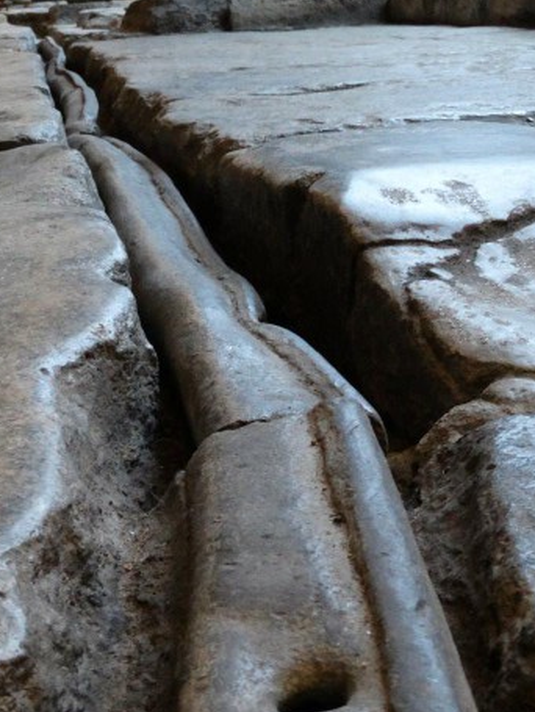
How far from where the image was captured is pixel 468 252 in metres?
1.29

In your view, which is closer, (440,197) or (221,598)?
(221,598)

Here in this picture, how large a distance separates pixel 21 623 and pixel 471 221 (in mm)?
871

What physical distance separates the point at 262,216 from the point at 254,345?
53 cm

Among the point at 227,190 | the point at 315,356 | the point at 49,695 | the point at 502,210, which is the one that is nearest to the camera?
the point at 49,695

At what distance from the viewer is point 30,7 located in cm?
1087

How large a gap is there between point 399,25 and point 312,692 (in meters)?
4.67

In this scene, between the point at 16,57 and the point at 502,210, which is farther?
the point at 16,57

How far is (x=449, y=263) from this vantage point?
1.26 metres

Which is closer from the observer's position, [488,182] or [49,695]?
[49,695]

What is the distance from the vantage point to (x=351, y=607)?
2.37 ft

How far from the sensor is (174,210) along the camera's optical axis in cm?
181

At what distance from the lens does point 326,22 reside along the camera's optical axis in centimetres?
523

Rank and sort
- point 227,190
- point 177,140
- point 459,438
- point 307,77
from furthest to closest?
point 307,77
point 177,140
point 227,190
point 459,438

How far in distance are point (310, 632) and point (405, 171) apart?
0.95 m

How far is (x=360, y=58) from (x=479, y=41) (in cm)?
61

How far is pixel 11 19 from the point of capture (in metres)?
10.1

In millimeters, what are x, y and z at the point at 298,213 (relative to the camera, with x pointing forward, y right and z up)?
(1499, 41, 198)

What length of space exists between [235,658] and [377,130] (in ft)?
4.50

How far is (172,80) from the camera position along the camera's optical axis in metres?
2.93

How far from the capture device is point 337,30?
4.84m

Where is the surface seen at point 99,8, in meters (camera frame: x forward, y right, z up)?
(8.29, -1.32, 2.72)

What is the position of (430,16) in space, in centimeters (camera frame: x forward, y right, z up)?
(486, 73, 153)
